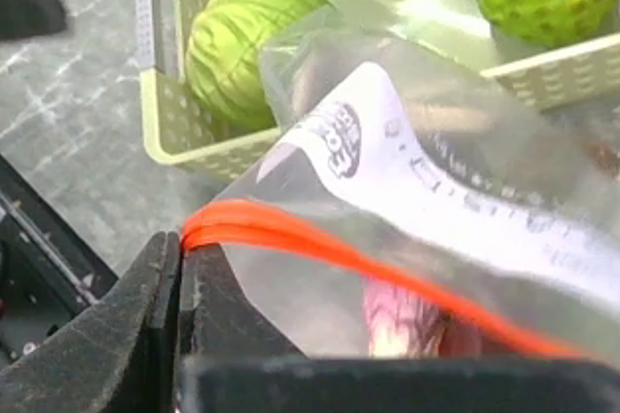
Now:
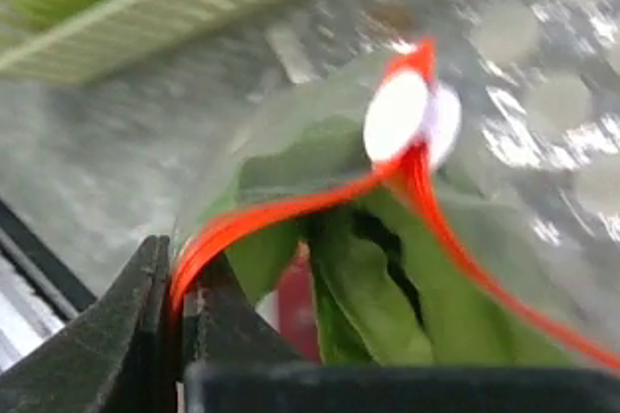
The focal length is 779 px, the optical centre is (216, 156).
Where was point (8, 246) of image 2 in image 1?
hidden
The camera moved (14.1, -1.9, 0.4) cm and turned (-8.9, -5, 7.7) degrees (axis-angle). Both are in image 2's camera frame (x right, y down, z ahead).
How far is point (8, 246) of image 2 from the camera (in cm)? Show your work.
Same point in image 1: hidden, so can't triangulate
Depth by eye ~ 53.0 cm
